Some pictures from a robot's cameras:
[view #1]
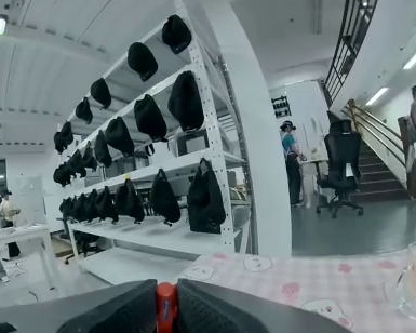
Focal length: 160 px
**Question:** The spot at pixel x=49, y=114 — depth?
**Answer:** 2.53 metres

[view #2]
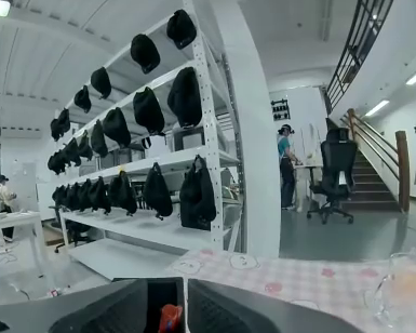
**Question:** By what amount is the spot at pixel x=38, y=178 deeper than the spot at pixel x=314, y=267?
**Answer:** 2.79 metres

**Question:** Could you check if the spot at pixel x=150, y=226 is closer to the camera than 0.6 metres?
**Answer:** No

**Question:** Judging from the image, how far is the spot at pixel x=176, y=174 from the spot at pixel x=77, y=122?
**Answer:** 1.50 metres

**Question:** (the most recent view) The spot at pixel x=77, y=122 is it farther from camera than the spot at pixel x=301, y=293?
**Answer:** Yes

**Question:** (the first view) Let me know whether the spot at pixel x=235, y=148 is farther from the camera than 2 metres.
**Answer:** No

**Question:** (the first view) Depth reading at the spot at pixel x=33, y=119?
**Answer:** 2.20 metres

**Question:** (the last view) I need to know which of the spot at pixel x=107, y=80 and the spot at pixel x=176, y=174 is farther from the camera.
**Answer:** The spot at pixel x=176, y=174

